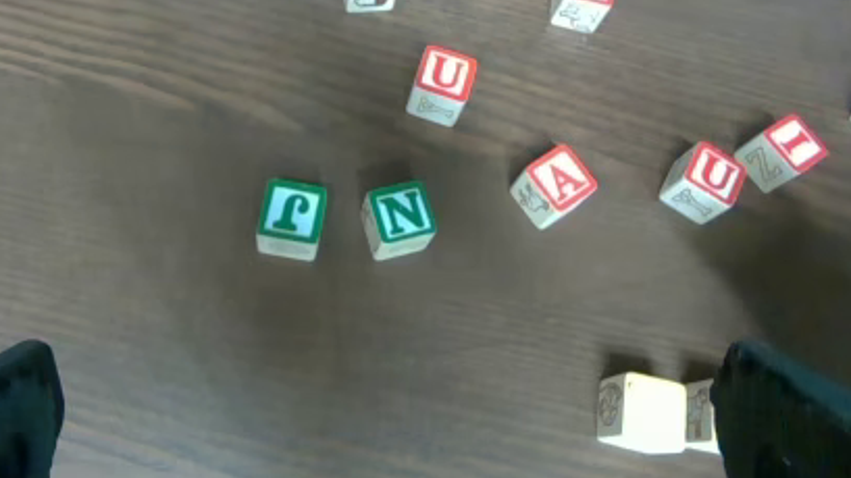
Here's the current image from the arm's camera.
Prompt: How far should the hand move laterally to line up with the green-faced cube @ (290, 223)? (Unit: millimetres) Number only. Use signs: + is left.
Response: +44

Prompt: Estimate the distance between the camera and the green-faced cube @ (290, 223). (Unit: millimetres) Number only.
Response: 326

